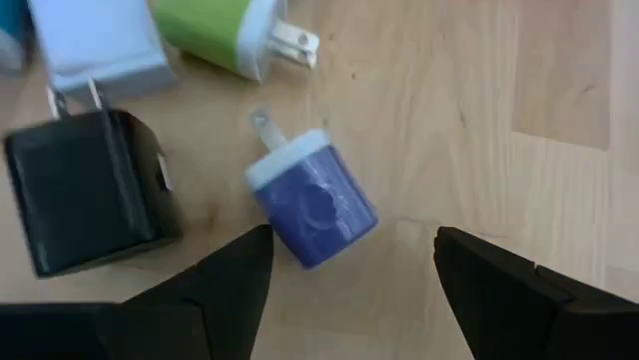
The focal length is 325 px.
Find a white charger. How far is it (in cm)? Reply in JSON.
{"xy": [95, 41], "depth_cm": 10.3}
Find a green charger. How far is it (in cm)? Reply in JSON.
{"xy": [225, 33], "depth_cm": 10.1}
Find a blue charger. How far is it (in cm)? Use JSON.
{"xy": [311, 209], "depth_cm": 9.2}
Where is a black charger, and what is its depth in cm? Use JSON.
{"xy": [88, 190], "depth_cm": 8.3}
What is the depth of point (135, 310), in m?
0.042
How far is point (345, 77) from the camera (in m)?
0.132
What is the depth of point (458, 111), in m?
0.137
